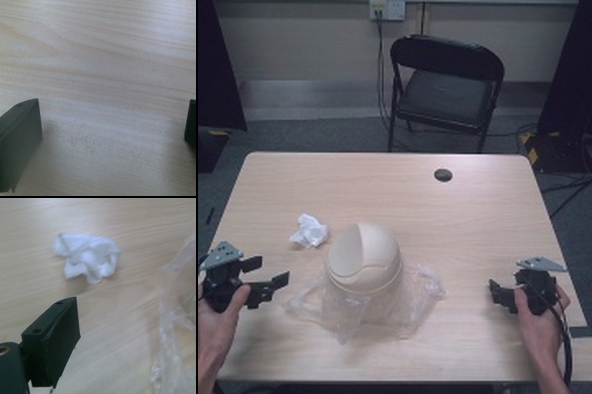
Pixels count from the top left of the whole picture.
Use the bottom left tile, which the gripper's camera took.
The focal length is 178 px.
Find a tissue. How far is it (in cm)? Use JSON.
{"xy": [88, 258], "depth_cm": 22.1}
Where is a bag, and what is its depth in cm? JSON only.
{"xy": [193, 308], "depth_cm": 21.6}
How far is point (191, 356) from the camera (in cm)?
19.1
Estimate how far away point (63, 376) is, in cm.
15.9
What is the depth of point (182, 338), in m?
0.203
